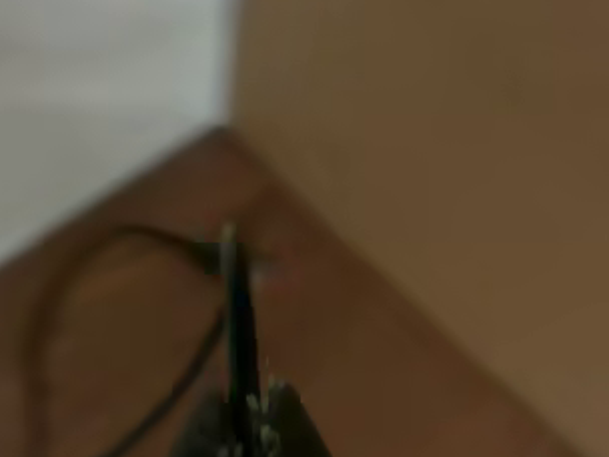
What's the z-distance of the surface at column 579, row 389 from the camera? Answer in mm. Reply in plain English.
368mm or so.

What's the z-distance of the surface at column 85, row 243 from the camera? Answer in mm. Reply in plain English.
411mm or so.

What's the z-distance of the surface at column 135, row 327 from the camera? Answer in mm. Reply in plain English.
389mm or so.

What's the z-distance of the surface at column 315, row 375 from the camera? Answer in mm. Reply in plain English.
397mm or so.

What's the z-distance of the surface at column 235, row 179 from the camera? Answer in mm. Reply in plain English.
459mm or so.

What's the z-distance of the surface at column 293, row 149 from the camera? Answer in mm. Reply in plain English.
425mm or so.

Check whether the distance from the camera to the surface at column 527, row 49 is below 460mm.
Yes.

